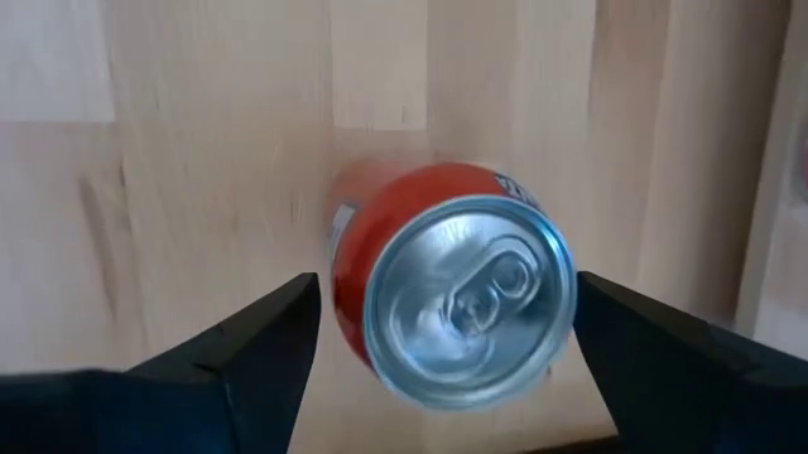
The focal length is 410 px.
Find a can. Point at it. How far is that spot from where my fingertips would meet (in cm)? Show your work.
Where the fingertips would meet: pixel (441, 296), depth ≈ 10.9 cm
Can: pixel (450, 289), depth ≈ 7.9 cm
Forward = object depth − fingertip depth = 7.9 − 10.9 = -3.0 cm
Right of the fingertips ≈ -0.1 cm
Down from the fingertips ≈ -0.6 cm
Straight-line distance = √(forward² + right² + down²) = √((-3.0)² + (-0.1)² + (-0.6)²) = 3.1 cm
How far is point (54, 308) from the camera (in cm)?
17.8
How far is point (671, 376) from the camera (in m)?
0.071
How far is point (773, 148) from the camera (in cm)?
23.3
